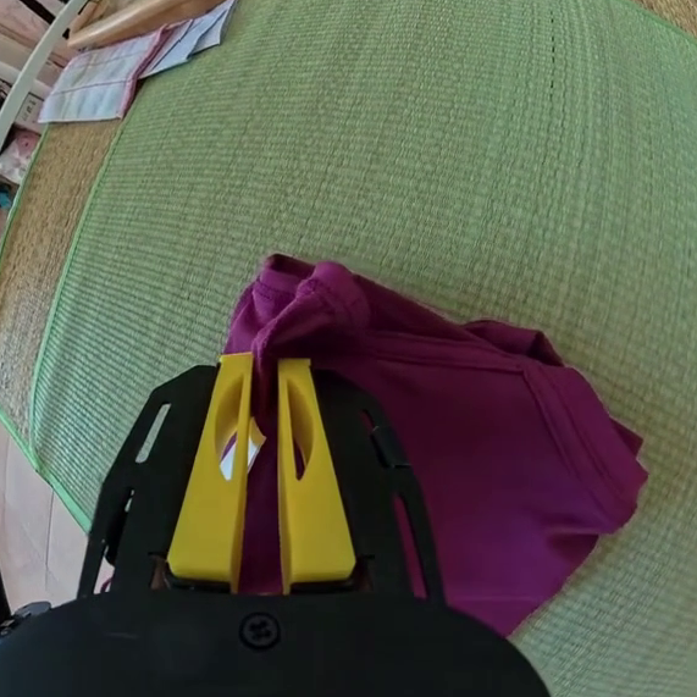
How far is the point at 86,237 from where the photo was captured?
35.7 centimetres

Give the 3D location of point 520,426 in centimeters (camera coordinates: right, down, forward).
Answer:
(10.9, 4.6, 20.0)

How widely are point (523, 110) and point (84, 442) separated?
57.4 centimetres

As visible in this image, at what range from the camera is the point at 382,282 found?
0.845 ft

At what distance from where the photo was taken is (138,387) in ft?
1.01

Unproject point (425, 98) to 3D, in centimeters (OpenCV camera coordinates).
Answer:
(7.9, -21.6, 25.7)

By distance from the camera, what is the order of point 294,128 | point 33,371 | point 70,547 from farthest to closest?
1. point 70,547
2. point 33,371
3. point 294,128

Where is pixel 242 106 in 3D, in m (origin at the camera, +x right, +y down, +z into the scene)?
(-0.099, -0.264, 0.306)

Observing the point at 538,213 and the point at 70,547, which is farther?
the point at 70,547

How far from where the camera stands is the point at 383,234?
10.27 inches

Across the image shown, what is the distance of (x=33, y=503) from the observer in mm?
1307

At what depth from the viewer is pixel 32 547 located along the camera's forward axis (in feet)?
4.31

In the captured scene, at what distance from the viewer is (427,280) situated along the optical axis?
0.820ft

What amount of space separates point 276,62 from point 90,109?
361 millimetres

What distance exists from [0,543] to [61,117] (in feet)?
10.73

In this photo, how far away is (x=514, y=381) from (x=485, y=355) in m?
0.03

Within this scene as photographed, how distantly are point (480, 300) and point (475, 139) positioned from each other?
0.13 meters

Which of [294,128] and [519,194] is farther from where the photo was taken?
[294,128]

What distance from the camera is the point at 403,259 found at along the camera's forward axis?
25.6 centimetres

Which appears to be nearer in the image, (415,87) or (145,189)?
(415,87)

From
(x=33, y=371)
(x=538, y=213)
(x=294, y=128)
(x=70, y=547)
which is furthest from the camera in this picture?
(x=70, y=547)

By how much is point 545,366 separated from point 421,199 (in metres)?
0.15

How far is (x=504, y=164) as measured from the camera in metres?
0.24
